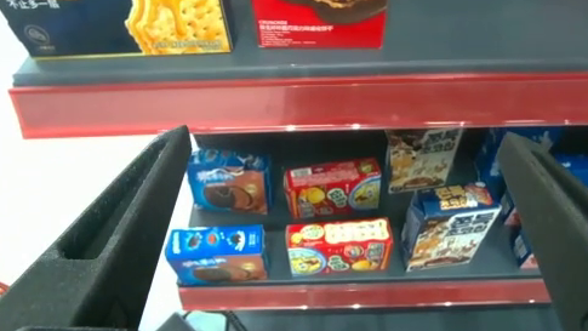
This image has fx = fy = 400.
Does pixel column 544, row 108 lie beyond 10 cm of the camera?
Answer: Yes
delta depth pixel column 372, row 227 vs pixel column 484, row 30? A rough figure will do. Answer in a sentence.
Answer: That's about 23 cm.
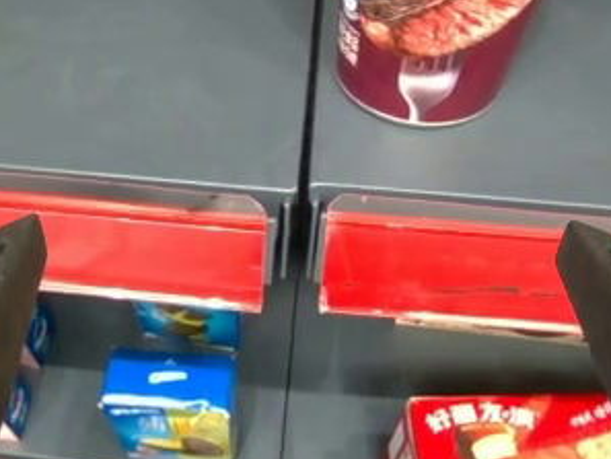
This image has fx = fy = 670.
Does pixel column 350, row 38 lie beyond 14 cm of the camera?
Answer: Yes
